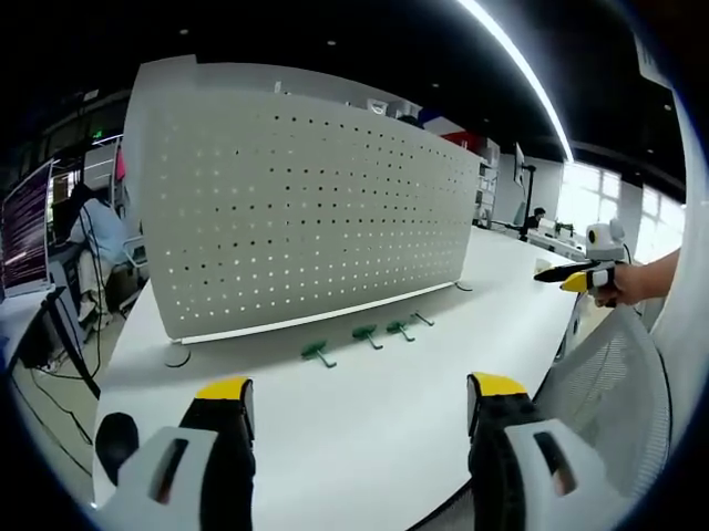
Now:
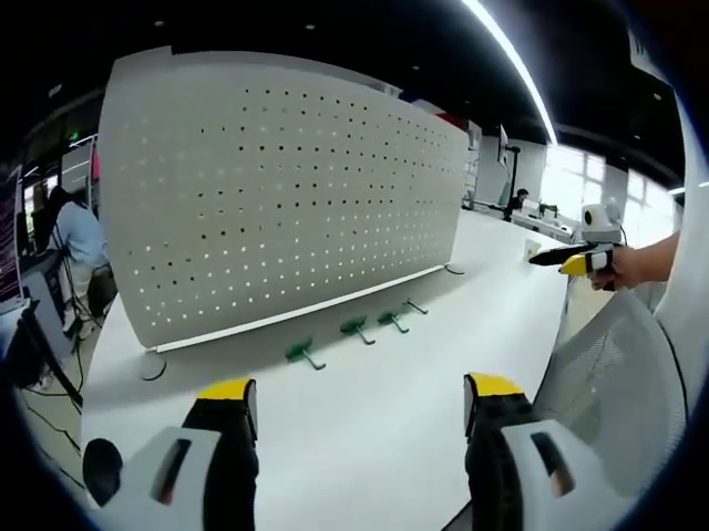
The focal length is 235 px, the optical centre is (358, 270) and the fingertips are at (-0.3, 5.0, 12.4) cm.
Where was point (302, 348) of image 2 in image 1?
[317, 349]
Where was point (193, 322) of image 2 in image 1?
[219, 319]
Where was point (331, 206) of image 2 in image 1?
[349, 224]
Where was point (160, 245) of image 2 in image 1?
[194, 248]
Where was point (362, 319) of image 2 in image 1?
[373, 326]
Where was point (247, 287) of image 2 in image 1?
[271, 291]
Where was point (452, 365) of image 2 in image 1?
[454, 373]
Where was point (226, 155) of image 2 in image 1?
[254, 174]
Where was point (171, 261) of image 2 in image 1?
[204, 264]
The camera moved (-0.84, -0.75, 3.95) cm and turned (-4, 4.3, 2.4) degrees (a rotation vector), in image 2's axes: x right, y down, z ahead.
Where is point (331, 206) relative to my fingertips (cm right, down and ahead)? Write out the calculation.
Match in image 1: (349, 224)
Lens distortion: small
Without the rotation = (349, 224) rotated by (4, -4.3, -2.4) degrees = (329, 207)
Parallax in x = 329 - 331 = -2 px, too small to triangulate
Depth ~ 33.9 cm
Right of the camera ~ -4.0 cm
Down from the camera ~ -9.6 cm
Offset = (right, down, depth) - fingertips = (-4.0, -9.6, 33.9) - (-0.3, 5.0, 12.4) = (-3.7, -14.6, 21.5) cm
If I closed now, would that point be between the fingertips? no
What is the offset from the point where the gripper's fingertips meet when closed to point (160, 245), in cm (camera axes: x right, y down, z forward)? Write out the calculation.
Match in image 1: (194, 248)
Lens distortion: too large to triangulate
Depth ~ 20.4 cm
Right of the camera ~ -23.7 cm
Down from the camera ~ -3.1 cm
Offset = (right, down, depth) - fingertips = (-23.7, -3.1, 20.4) - (-0.3, 5.0, 12.4) = (-23.4, -8.1, 8.0) cm
If I closed now, would that point be between the fingertips? no
